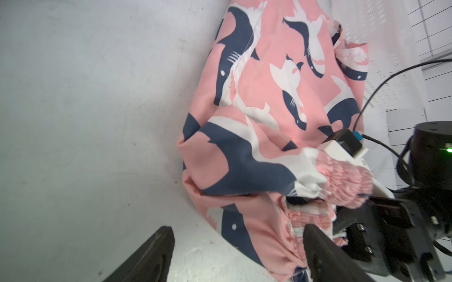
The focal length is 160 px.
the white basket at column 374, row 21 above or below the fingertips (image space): above
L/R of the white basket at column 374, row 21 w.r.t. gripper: right
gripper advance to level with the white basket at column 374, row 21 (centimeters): 27.0
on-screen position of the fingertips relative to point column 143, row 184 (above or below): below
